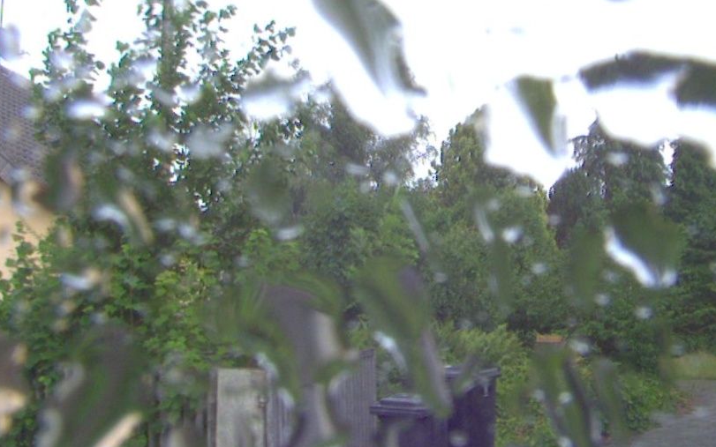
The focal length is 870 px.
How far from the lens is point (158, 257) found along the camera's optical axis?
6856 mm

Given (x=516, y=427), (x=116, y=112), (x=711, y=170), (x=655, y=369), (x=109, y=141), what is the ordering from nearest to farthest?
(x=116, y=112), (x=109, y=141), (x=516, y=427), (x=655, y=369), (x=711, y=170)

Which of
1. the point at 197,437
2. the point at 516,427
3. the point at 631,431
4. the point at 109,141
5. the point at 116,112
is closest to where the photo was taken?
the point at 197,437

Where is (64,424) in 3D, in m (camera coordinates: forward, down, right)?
(6.56, 1.46, -2.19)

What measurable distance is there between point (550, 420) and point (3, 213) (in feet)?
34.6

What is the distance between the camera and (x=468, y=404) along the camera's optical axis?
6.07 metres

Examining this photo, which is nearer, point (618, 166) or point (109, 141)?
point (109, 141)

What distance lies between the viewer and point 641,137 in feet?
131

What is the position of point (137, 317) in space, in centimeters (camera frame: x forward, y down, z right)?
(699, 73, -175)

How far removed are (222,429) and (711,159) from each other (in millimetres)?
37333

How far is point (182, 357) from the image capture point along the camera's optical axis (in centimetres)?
614

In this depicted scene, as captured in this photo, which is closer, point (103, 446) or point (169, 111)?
point (103, 446)

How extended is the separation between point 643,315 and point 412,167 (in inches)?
995

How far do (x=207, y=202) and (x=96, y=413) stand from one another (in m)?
1.82

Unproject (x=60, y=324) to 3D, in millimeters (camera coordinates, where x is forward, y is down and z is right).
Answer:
(6932, 774, -2321)

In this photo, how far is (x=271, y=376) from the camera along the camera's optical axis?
5.69m

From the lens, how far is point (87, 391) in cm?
640

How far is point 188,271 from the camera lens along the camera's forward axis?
7.21 metres

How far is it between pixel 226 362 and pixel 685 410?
949cm

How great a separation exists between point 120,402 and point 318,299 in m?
7.41

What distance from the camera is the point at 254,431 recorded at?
18.3ft

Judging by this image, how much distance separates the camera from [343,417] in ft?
21.8

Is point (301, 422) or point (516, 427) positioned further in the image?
point (516, 427)
